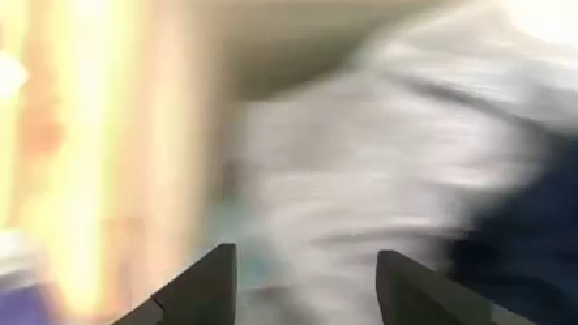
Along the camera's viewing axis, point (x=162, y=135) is 379 millimetres out.
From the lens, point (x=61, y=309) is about 332 millimetres away.
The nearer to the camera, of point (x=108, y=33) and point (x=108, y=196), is point (x=108, y=196).
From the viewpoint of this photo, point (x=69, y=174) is 372 millimetres away.
